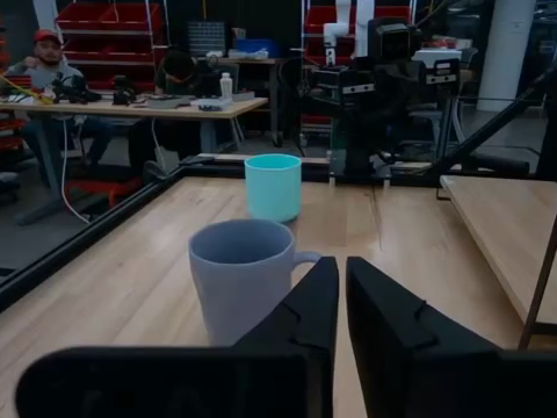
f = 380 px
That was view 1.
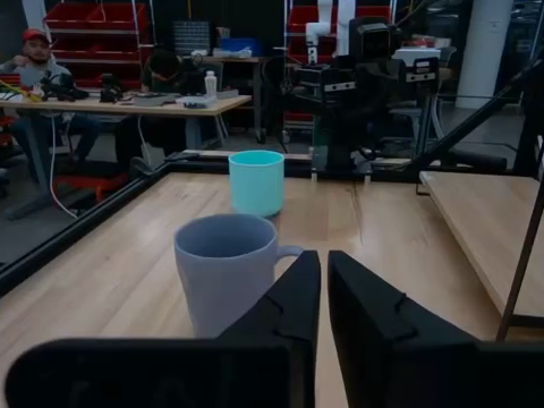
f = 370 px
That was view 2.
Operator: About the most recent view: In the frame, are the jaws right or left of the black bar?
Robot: Left
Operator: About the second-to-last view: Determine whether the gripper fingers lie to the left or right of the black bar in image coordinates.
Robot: Left
